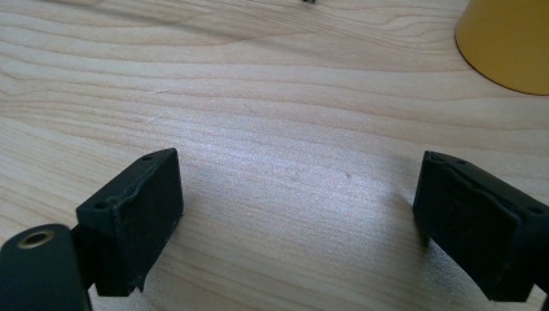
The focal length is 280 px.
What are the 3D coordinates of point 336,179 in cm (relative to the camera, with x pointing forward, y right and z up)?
(10.6, 2.3, -0.9)

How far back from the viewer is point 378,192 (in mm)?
103

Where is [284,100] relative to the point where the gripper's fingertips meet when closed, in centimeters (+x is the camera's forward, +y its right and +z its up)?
(0.9, -0.4, 3.0)

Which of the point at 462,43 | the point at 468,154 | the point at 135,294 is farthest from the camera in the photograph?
the point at 462,43

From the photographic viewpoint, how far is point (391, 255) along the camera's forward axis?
93 mm

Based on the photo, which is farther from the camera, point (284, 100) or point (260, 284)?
point (284, 100)

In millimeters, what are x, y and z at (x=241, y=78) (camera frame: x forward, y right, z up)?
(127, -15, 35)

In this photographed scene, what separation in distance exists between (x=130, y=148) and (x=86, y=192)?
0.87 inches

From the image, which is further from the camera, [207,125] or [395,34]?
[395,34]

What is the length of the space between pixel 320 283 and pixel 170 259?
0.163 ft

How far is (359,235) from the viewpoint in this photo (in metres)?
0.096

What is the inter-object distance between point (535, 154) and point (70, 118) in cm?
18.9

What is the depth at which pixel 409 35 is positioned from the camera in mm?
140

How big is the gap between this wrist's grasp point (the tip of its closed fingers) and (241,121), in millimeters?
31

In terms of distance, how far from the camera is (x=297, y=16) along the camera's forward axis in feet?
0.478

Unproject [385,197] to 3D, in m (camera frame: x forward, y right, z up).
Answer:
(0.102, 0.040, -0.015)

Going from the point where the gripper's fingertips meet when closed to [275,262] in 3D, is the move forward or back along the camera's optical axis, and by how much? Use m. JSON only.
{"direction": "back", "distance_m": 0.020}

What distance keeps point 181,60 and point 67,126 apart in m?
0.056

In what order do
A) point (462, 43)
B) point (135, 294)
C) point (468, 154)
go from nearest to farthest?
point (135, 294)
point (468, 154)
point (462, 43)

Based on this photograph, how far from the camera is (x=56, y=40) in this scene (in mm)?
138

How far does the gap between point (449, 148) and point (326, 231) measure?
0.061 m

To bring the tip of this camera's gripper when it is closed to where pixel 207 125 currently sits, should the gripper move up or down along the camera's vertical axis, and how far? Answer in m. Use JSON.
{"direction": "up", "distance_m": 0.019}

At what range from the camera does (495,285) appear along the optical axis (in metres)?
0.062

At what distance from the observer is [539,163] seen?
108 mm

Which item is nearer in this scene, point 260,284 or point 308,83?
point 260,284

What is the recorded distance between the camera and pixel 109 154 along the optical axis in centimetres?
11.0
